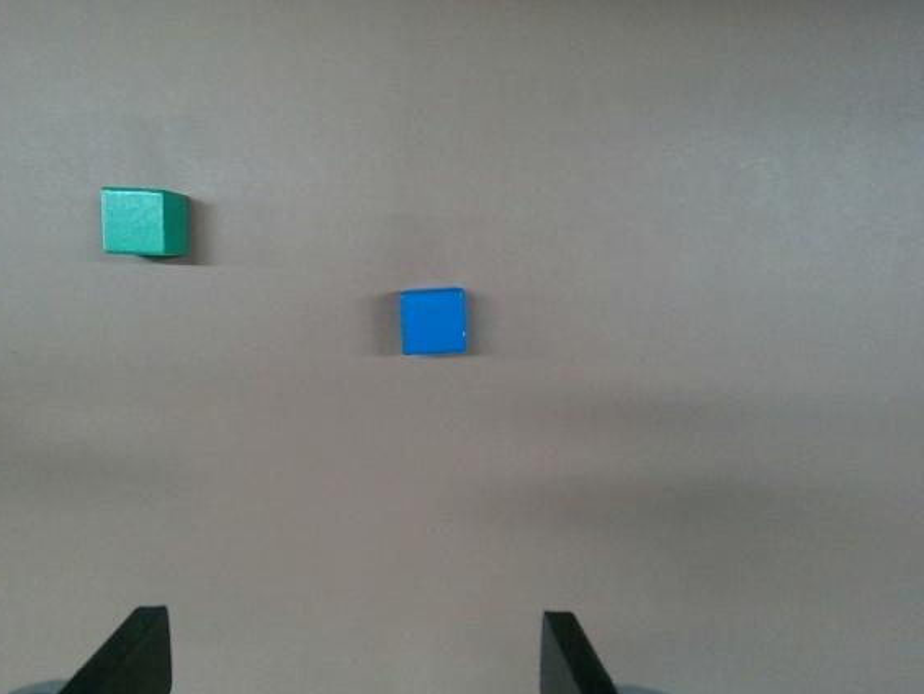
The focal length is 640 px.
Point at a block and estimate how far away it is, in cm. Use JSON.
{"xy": [144, 220], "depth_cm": 48.1}
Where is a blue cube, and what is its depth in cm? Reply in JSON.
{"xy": [430, 311], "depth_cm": 49.2}
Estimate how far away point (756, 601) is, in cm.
58.9
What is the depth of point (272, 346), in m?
0.550
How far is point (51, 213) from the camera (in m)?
0.530
